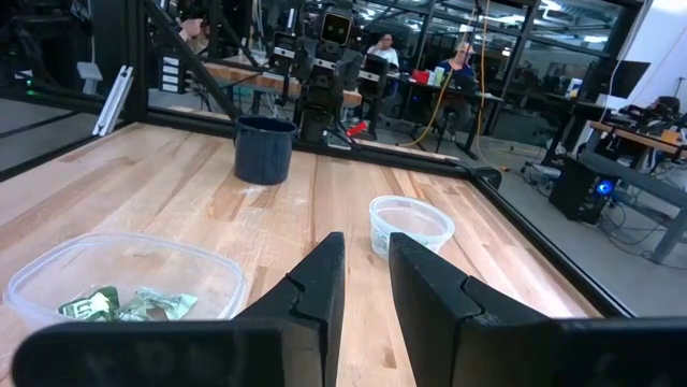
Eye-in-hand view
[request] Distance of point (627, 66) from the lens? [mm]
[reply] 2965 millimeters
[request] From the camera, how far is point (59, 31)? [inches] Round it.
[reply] 28 inches
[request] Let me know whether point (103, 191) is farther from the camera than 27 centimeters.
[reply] yes
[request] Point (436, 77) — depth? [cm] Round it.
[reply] 341 centimeters
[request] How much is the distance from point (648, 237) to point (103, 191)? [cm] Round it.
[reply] 362 centimeters
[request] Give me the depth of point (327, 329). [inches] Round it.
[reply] 3 inches
